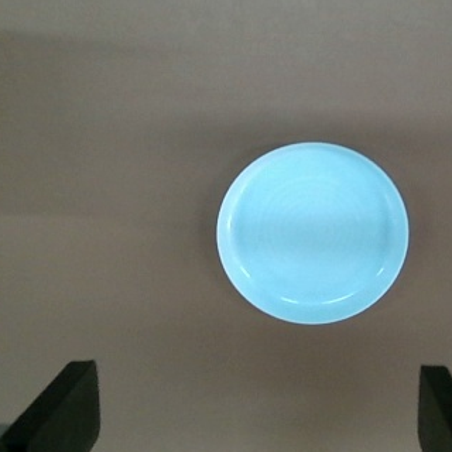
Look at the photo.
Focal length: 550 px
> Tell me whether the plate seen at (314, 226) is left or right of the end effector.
Right.
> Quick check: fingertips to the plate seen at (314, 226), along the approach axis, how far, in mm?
Approximately 374 millimetres.
